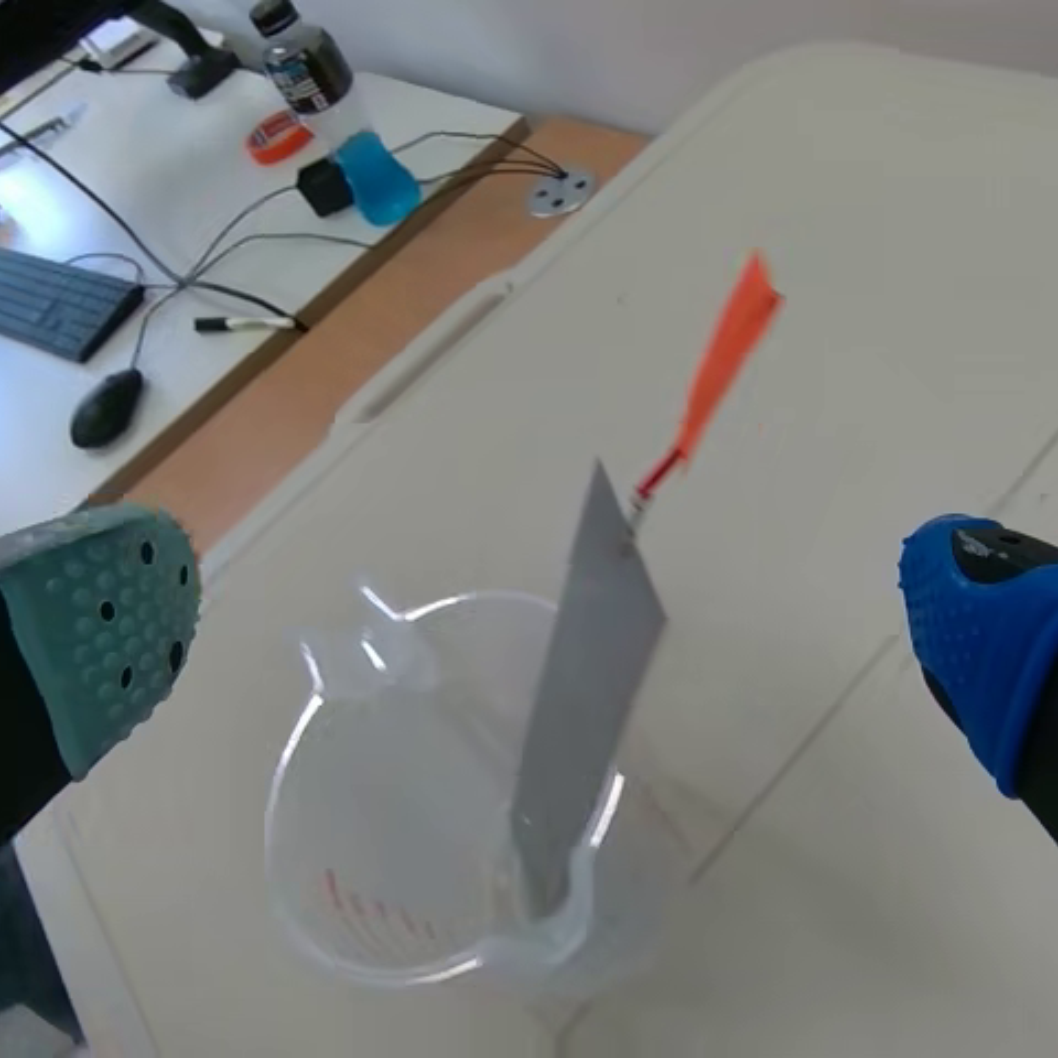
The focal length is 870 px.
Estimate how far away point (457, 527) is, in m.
0.360
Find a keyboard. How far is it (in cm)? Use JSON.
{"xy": [60, 309], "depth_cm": 103.5}
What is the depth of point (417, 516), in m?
0.370
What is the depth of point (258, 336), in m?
0.881
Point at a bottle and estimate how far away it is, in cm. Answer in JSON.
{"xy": [305, 65], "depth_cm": 79.0}
